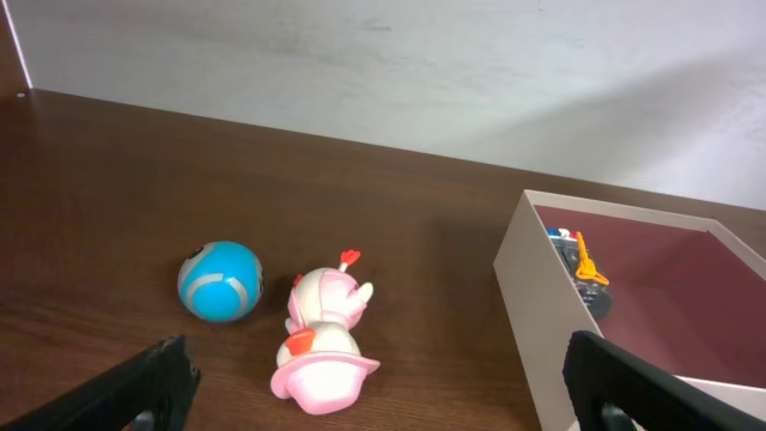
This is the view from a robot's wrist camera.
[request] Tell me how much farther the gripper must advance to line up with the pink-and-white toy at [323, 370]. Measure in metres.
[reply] 0.094m along the approach axis.
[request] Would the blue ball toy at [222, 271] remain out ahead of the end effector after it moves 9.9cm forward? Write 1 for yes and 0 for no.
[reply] 1
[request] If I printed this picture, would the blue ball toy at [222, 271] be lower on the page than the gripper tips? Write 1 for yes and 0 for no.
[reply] 0.
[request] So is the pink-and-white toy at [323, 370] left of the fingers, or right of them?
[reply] Left, that's it.
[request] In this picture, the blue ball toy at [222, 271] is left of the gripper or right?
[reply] Left, as far as I can tell.
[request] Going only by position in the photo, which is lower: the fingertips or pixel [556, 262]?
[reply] In the photo, the fingertips appear lower than pixel [556, 262].
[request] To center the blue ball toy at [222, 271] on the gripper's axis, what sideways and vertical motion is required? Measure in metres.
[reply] Move 0.111m left and 0.078m down.
